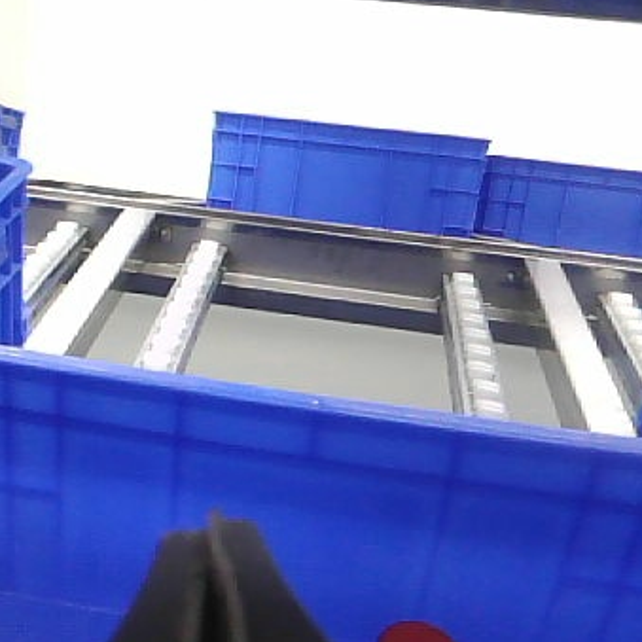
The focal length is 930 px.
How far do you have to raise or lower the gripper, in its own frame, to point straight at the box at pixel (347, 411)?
It's 4.9 inches down.
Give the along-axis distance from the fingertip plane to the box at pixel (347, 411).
Roughly 12.7 inches ahead of the tips.
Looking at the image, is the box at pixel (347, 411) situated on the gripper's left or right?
Confirmed: right.
